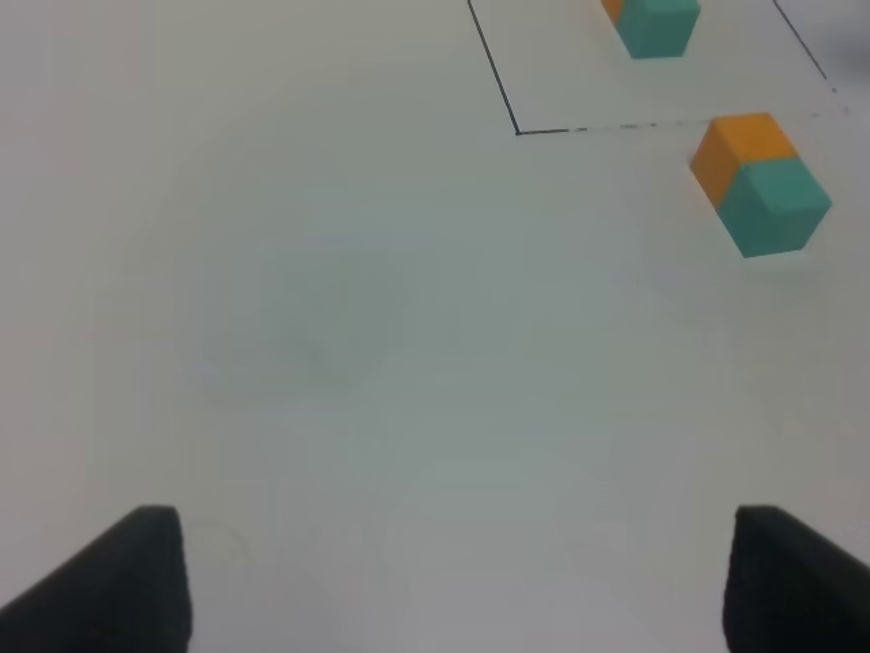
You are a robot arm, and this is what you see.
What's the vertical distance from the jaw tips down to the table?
0.227 meters
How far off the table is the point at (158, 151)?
0.000 meters
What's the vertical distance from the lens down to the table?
0.343 meters
